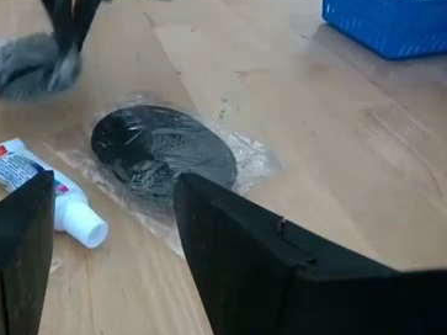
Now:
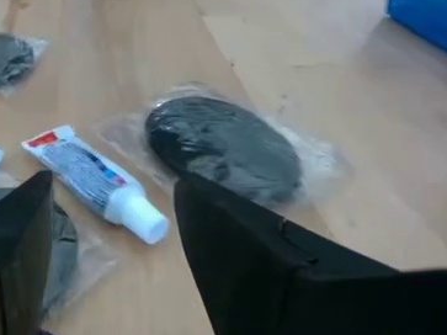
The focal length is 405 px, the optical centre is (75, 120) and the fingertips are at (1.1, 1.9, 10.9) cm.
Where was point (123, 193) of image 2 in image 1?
[66, 200]
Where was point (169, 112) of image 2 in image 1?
[115, 121]
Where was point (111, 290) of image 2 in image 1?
[54, 291]
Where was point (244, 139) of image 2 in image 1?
[185, 143]
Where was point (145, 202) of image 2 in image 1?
[87, 208]
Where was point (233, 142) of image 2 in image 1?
[174, 146]
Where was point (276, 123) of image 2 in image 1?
[216, 127]
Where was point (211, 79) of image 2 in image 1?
[157, 87]
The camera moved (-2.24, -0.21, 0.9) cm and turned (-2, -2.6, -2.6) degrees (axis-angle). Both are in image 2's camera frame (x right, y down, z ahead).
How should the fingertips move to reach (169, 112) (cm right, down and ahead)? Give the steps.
In image 1: (115, 121)
Lens distortion: small
With the camera's turn undone = (115, 121) rotated by (2, 2.6, 2.6) degrees = (134, 109)
Parallax in x = 134 - 169 = -35 px
Pixels from centre = 134 - 75 = 59 px
Depth = (focal length * move right - pixels from centre * move ahead) / parallax = (405 * (-2.24) - 59 * 0.9) / (-35) = (-907.2 - 53.1) / (-35) = -960.3 / (-35) = 27.4 cm
Right of the camera = (x - centre x) * depth / focal length = (169 - 75) * 27.4 / 405 = 6.4 cm
Down from the camera = (y - centre y) * depth / focal length = (112 - 120) * 27.4 / 405 = -0.5 cm
From the fingertips = (right, down, depth) - fingertips = (6.4, -0.5, 27.4) - (1.1, 1.9, 10.9) = (5.3, -2.4, 16.5) cm
Between the fingers? no
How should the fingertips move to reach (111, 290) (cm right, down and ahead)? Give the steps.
In image 1: (54, 291)
Lens distortion: small
With the camera's turn undone = (54, 291) rotated by (2, 2.6, 2.6) degrees = (65, 274)
Parallax in x = 65 - 111 = -46 px
Pixels from centre = 65 - 75 = -10 px
Depth = (focal length * move right - pixels from centre * move ahead) / parallax = (405 * (-2.24) - (-10) * 0.9) / (-46) = (-907.2 - (-9)) / (-46) = -898.2 / (-46) = 19.5 cm
Right of the camera = (x - centre x) * depth / focal length = (111 - 75) * 19.5 / 405 = 1.7 cm
Down from the camera = (y - centre y) * depth / focal length = (290 - 120) * 19.5 / 405 = 8.2 cm
From the fingertips = (right, down, depth) - fingertips = (1.7, 8.2, 19.5) - (1.1, 1.9, 10.9) = (0.6, 6.3, 8.6) cm
Between the fingers? no
